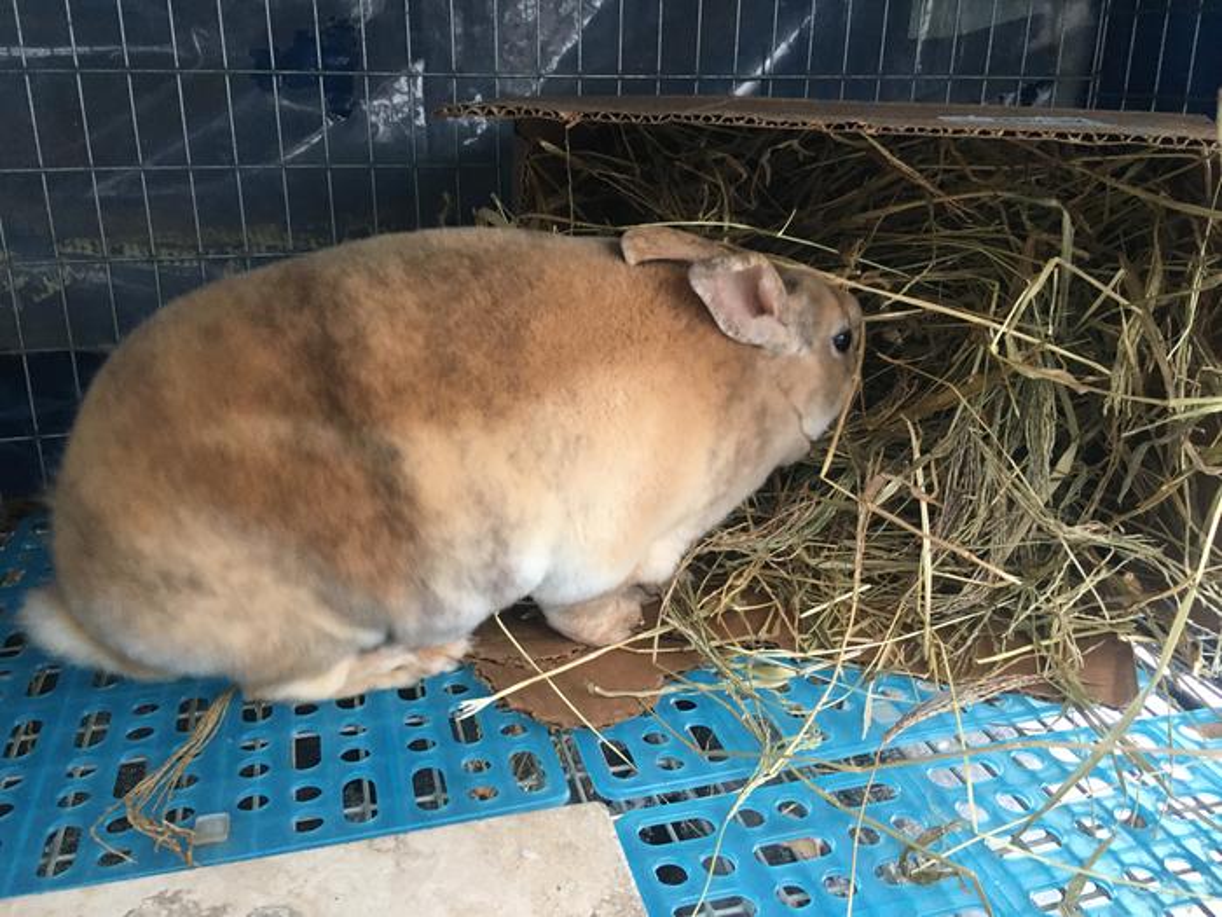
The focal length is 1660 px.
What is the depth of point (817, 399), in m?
0.799
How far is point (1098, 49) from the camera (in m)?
1.009
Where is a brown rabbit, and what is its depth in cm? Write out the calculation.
Position in the image: (423, 451)
Opposite edges: (32, 598), (856, 325)
Size in pixels = √((856 - 32)² + (598 - 325)²) = 868 px
True size ≈ 37.0 cm
Distance from the camera = focal length · true size / size in pixels = 1660 · 37.0 / 868 = 70.8 cm
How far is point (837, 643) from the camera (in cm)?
78.5
